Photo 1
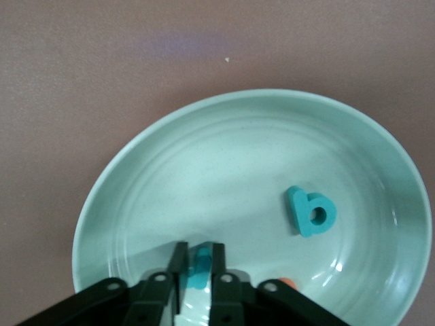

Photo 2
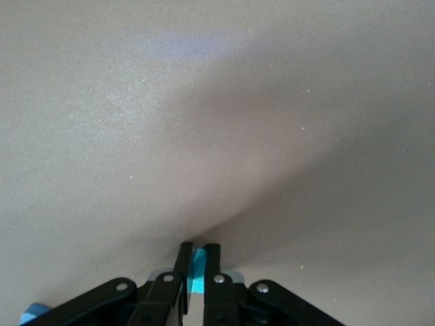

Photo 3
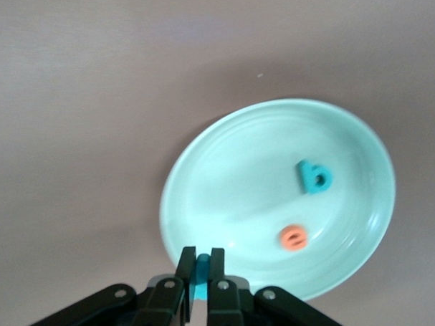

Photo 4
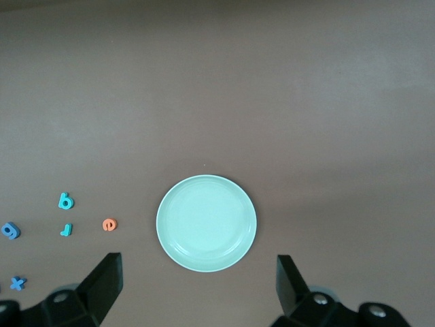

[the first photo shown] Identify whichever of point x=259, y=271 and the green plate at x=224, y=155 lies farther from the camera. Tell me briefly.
Looks like point x=259, y=271.
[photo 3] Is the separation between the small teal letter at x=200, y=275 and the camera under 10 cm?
no
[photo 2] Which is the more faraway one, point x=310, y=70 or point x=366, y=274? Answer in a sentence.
Point x=366, y=274 is more distant.
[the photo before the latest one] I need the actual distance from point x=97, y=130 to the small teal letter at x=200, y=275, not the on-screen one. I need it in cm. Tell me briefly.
About 14.4 cm apart.
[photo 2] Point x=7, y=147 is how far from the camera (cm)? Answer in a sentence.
I'd estimate 14.7 cm.
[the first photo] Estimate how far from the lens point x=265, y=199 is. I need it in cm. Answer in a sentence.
I'd say 15.7 cm.
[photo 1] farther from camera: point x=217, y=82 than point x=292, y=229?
no
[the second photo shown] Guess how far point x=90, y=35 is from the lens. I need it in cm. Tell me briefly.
Somewhere near 13.2 cm.
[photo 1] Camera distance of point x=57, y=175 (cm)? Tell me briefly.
Roughly 14.7 cm from the viewpoint.
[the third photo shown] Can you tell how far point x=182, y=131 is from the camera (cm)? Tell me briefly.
Roughly 22.8 cm.
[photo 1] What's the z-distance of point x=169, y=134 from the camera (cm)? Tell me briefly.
Somewhere near 12.8 cm.
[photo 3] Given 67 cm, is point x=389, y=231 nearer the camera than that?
yes
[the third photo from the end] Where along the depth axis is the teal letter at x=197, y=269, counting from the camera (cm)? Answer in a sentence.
It's roughly 15.2 cm from the lens.
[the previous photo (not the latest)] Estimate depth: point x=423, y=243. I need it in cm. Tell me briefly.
Approximately 28.1 cm.
